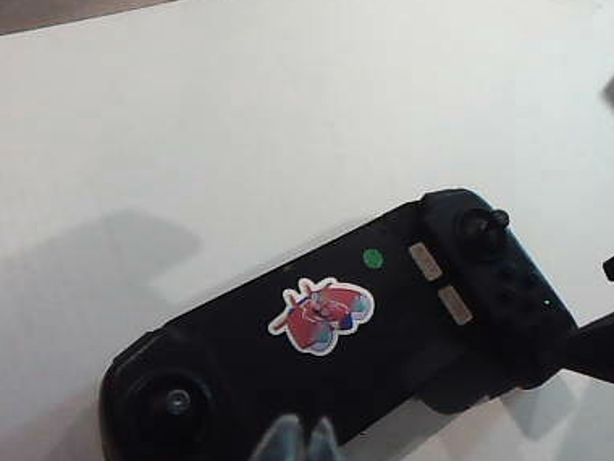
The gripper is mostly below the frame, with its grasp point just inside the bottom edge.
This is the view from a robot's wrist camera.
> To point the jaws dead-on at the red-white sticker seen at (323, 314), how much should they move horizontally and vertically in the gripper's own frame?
Move the gripper 0.6 in left and 5.7 in down.
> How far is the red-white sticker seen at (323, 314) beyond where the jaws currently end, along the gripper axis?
7.6 in or so.
